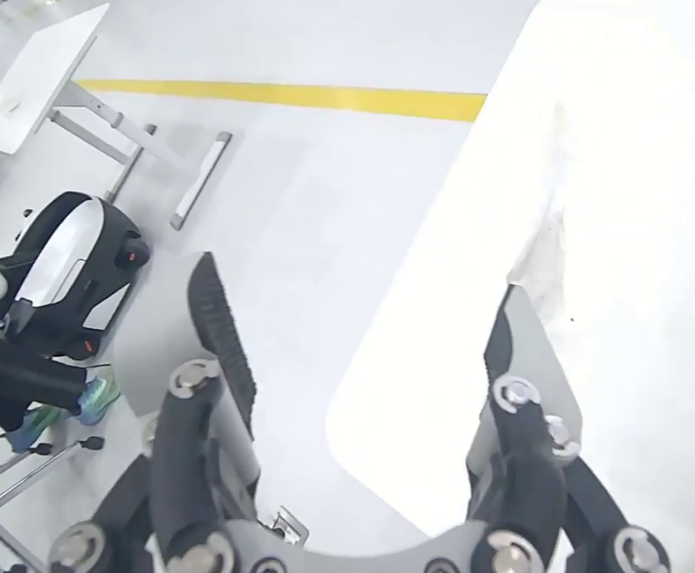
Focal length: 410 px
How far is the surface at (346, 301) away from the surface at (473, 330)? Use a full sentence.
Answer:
The real-world distance between the surface at (346, 301) and the surface at (473, 330) is approximately 33.8 in.
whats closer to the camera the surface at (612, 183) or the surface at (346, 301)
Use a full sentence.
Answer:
Of the surface at (612, 183) and the surface at (346, 301), the shallower in depth is the surface at (612, 183).
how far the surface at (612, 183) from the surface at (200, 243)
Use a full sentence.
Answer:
The real-world distance between the surface at (612, 183) and the surface at (200, 243) is approximately 62.1 in.
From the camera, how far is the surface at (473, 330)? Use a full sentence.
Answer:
In this image, the depth of the surface at (473, 330) is roughly 14.8 in.
